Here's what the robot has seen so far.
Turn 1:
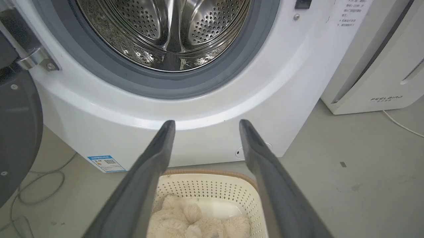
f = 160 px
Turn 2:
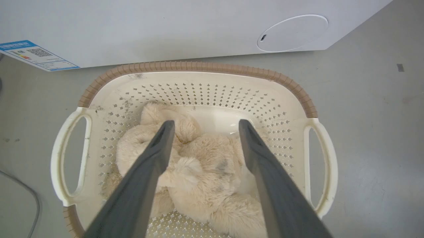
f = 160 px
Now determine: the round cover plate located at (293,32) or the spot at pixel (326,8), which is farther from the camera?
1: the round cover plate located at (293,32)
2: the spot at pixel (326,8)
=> 1: the round cover plate located at (293,32)
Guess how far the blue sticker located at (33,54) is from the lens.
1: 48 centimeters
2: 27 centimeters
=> 2: 27 centimeters
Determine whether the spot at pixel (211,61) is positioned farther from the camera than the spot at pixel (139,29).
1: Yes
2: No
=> 1: Yes
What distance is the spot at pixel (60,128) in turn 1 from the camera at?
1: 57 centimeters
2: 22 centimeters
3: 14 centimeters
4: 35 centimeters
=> 4: 35 centimeters
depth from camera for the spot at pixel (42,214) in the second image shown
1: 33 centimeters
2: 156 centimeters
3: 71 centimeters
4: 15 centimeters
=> 1: 33 centimeters
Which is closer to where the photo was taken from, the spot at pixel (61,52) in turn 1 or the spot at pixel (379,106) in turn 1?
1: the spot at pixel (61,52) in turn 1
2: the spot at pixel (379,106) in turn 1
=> 1: the spot at pixel (61,52) in turn 1
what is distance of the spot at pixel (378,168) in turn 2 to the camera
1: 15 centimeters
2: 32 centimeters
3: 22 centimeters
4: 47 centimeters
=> 2: 32 centimeters
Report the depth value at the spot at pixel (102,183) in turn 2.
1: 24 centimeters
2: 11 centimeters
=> 1: 24 centimeters
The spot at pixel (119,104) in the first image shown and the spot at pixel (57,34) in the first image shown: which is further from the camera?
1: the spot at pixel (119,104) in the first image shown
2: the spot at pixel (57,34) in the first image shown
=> 1: the spot at pixel (119,104) in the first image shown
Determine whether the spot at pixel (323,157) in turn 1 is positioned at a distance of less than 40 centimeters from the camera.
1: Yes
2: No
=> 2: No
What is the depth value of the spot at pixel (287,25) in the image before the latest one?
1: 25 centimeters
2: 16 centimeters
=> 1: 25 centimeters
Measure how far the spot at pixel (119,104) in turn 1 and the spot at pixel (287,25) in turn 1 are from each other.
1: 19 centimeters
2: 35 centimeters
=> 2: 35 centimeters
